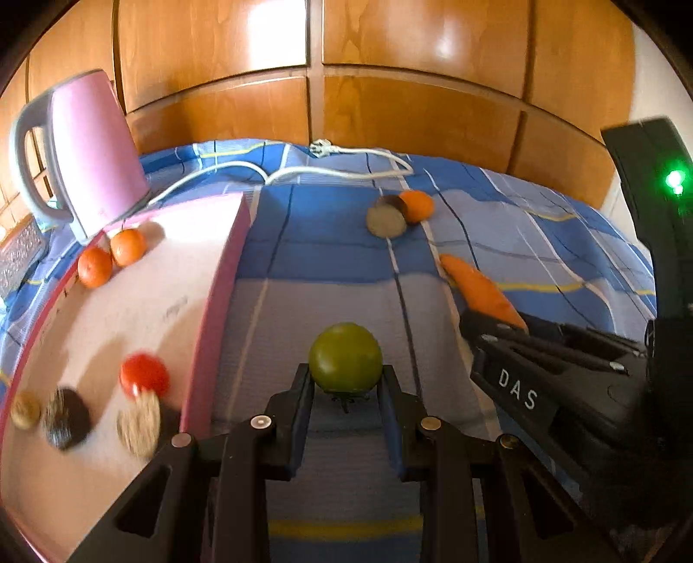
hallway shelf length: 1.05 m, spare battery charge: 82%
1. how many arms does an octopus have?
An octopus has eight arms.
2. At what distance from the camera does pixel (118,360) appear?
4.9 inches.
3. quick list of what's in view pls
gripper, round fruit or veg, pink tray, kettle or jug, white cable, checked cloth, wooden panels
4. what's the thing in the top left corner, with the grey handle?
a pink kettle or jug
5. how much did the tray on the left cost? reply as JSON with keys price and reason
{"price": null, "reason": "can't tell the price from a photo"}
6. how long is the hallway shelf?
1.05 m
7. What's the camera depth reading for the red tomato at (143,375)?
3.9 inches.
